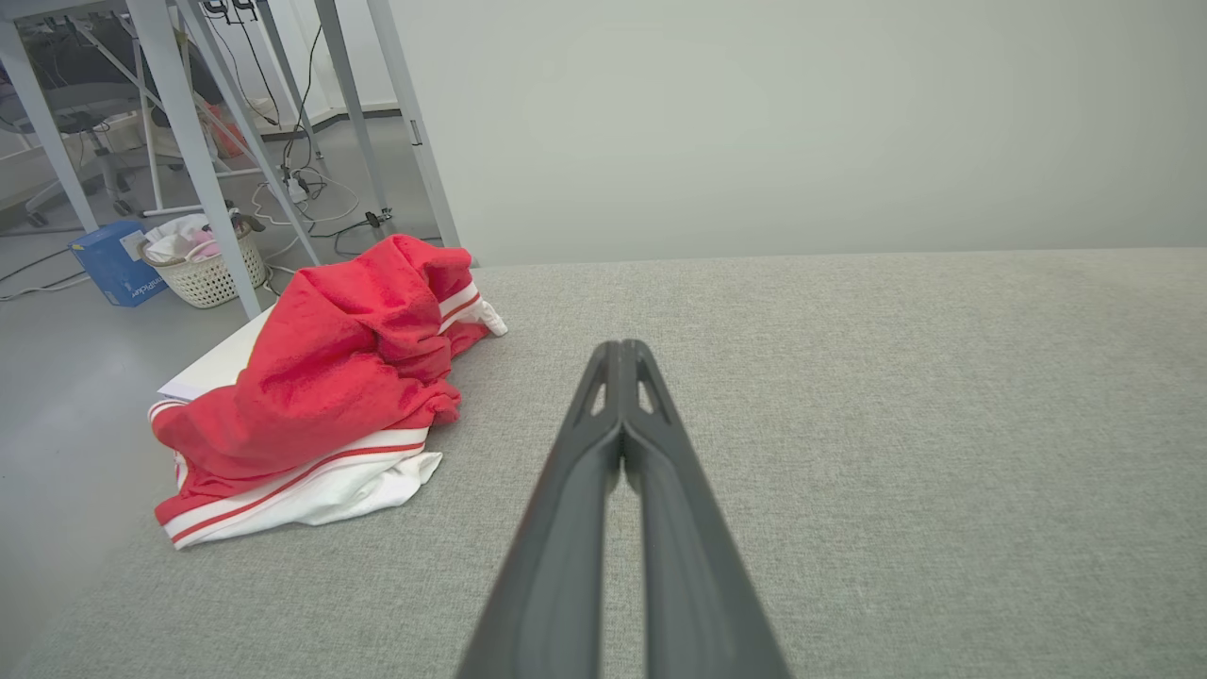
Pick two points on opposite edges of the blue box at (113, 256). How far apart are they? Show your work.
Physical size ≈ 21.6 cm
Edge pixels: (100, 227), (136, 305)
Size in pixels = √((136 − 100)² + (305 − 227)²) = 86 px
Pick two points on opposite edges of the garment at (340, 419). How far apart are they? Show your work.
Physical size ≈ 11.6 cm
Edge pixels: (260, 333), (410, 495)
Size in pixels = √((410 − 260)² + (495 − 333)²) = 221 px
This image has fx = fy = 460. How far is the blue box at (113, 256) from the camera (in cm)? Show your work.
Distance from the camera = focal length × physical size ÷ size in pixels = 460 × 21.6 ÷ 86 = 115.5 cm
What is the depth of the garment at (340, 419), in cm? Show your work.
Distance from the camera = focal length × physical size ÷ size in pixels = 460 × 11.6 ÷ 221 = 24.1 cm
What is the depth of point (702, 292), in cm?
39.6
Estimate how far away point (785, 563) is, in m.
0.21
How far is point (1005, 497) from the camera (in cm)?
22.4
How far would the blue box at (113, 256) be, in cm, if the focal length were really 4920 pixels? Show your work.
Distance from the camera = focal length × physical size ÷ size in pixels = 4920 × 21.6 ÷ 86 = 1235.7 cm
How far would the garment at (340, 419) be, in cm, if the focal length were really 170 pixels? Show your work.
Distance from the camera = focal length × physical size ÷ size in pixels = 170 × 11.6 ÷ 221 = 8.9 cm
